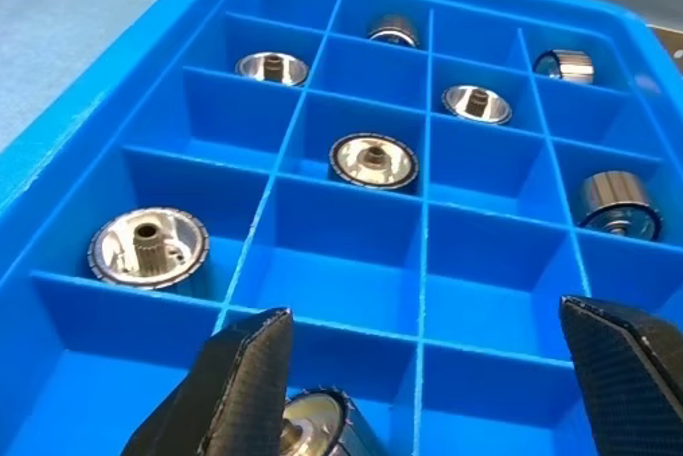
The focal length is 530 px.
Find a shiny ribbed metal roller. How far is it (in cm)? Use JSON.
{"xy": [616, 206], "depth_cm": 19.2}
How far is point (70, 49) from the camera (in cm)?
26.0
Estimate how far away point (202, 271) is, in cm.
15.4
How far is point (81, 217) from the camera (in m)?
0.147
